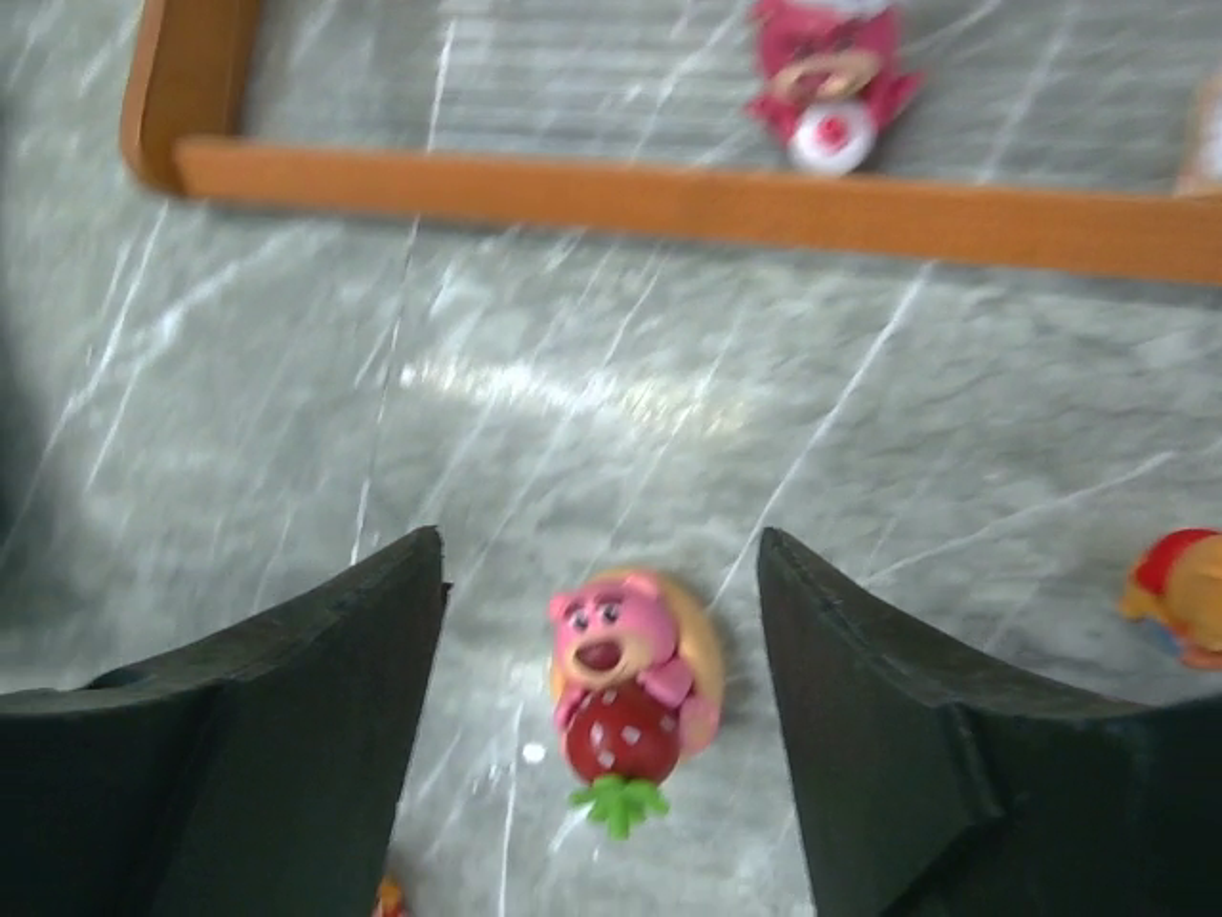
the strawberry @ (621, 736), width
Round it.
3 cm.

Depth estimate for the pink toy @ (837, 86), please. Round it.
20 cm.

